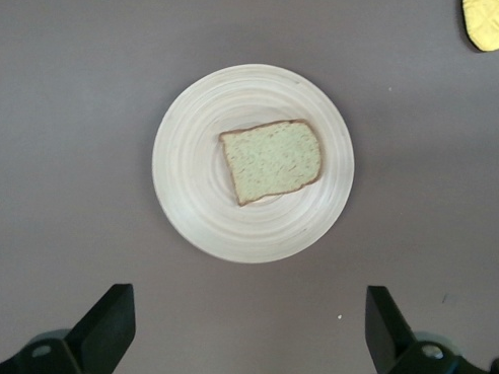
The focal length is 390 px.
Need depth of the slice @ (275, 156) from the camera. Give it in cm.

60 centimetres

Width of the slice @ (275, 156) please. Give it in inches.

5 inches

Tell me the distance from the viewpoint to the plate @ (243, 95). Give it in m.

0.59 metres

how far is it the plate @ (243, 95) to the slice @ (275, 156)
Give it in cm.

10 centimetres

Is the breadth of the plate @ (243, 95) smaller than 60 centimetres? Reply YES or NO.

YES

